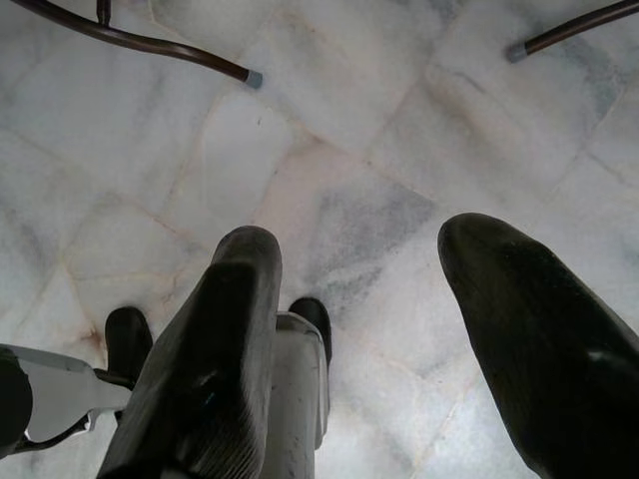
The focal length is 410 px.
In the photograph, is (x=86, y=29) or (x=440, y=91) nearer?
(x=86, y=29)

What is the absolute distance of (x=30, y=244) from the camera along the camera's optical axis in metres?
0.68

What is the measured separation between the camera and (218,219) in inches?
26.12

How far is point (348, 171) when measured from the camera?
2.153 feet

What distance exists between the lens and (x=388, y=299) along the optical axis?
2.088 feet

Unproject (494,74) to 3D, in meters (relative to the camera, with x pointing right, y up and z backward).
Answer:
(0.286, 0.266, -0.656)

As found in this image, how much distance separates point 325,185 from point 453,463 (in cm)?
47.9

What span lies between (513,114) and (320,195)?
1.119ft

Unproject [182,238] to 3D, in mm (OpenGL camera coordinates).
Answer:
(-232, -5, -665)

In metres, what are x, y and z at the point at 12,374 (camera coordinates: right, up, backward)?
(-0.258, -0.117, -0.332)

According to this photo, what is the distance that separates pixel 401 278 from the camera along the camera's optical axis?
2.092 ft

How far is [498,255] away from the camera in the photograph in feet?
0.25

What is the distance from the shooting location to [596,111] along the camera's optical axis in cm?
64.4

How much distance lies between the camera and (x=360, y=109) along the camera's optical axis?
0.66m

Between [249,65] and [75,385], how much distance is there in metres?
0.54

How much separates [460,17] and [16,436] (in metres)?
0.80

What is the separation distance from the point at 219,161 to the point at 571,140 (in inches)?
22.75

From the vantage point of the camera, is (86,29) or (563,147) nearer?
(86,29)

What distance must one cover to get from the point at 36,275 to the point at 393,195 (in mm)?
620

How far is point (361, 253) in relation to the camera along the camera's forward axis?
64.4cm

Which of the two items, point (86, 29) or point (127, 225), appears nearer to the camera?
point (86, 29)
